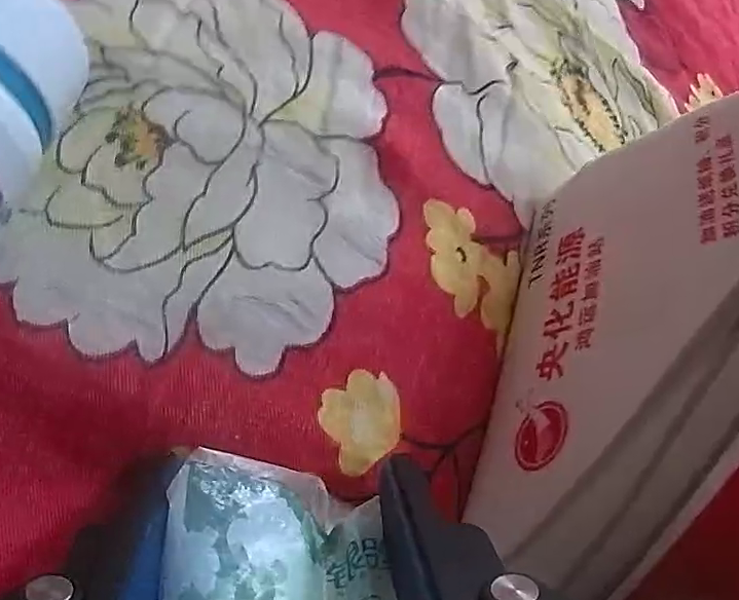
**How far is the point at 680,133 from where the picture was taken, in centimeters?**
The camera is 13.8 cm from the point at 680,133.

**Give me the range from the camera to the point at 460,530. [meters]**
Around 0.098 m.

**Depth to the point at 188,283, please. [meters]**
About 0.127 m.

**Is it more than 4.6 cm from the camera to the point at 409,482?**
Yes.

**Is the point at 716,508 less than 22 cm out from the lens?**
Yes.

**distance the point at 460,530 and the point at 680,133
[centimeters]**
That's roughly 10.6 cm.

